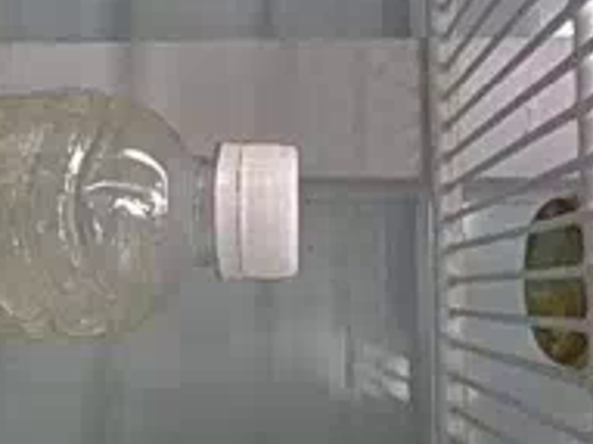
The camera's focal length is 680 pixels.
1. Depth estimate for the spot at pixel (41, 324), please.
1. 55.8 centimetres 2. 28.3 centimetres 3. 14.4 centimetres
3.
2. From this vantage point, how far off is the bottle at (60, 218)?
1. 13.4 centimetres 2. 7.3 centimetres
1.
3. Guess how far the spot at pixel (312, 17) is from the lens.
1. 42.4 centimetres 2. 68.5 centimetres
1.
4. What's farther from the viewpoint: the spot at pixel (560, 57) or the spot at pixel (107, 293)?
1. the spot at pixel (560, 57) 2. the spot at pixel (107, 293)
1.
5. 30 centimetres: is the spot at pixel (361, 398) farther than that from the camera?
1. Yes 2. No
1.
6. what depth is the spot at pixel (355, 346) at
1. 73.8 centimetres 2. 40.6 centimetres 3. 243.3 centimetres 4. 134.0 centimetres
2.
7. how far away is the spot at pixel (82, 82) from the camera in this shot
1. 39.2 centimetres 2. 61.8 centimetres 3. 97.3 centimetres
1.
8. What is the distance between the spot at pixel (355, 346) and the spot at pixel (361, 398), measured point to point?
1. 3.0 centimetres 2. 1.6 centimetres
1.
